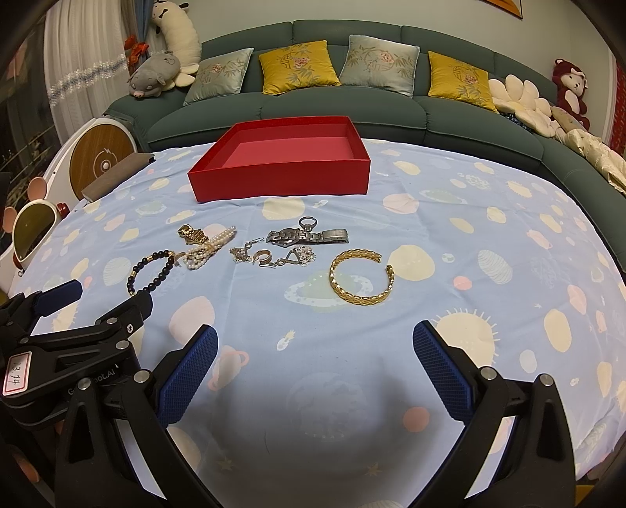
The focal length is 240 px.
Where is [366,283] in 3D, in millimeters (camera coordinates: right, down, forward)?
(46, 26, 205)

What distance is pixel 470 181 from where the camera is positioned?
0.334 meters

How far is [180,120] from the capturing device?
94.7cm

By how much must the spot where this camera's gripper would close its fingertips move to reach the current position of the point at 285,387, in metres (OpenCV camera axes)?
(-0.020, 0.055, 0.016)

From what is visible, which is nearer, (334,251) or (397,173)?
(334,251)

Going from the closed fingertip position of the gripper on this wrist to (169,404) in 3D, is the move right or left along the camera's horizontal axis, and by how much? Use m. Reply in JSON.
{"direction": "left", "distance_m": 0.049}

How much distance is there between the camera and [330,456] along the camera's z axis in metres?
0.110

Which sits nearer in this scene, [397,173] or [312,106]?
[397,173]

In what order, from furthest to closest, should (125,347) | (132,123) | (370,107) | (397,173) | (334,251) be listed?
(132,123) → (370,107) → (397,173) → (334,251) → (125,347)

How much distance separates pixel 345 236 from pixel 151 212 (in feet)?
0.965

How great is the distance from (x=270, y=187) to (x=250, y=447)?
0.277 meters

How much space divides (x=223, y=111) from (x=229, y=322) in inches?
42.61

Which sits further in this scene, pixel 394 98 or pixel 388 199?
pixel 394 98

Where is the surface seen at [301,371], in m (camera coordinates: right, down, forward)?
(-0.008, 0.082, 0.154)

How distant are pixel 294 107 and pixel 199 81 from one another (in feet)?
2.637

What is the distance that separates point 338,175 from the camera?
282 mm

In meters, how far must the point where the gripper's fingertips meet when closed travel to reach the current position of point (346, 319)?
0.060

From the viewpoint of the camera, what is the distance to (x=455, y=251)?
22.5 cm

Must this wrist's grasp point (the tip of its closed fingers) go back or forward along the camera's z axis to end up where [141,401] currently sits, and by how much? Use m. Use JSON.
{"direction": "back", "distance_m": 0.080}

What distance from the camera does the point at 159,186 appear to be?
370mm

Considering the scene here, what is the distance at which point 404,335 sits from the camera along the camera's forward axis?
168 millimetres

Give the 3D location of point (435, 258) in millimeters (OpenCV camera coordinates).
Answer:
(123, 5, 220)

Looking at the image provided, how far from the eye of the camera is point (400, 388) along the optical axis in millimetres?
139

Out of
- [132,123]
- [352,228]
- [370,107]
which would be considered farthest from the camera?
[132,123]

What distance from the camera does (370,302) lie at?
7.52 inches

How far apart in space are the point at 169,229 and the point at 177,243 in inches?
1.55

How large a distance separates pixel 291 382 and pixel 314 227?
0.163 m
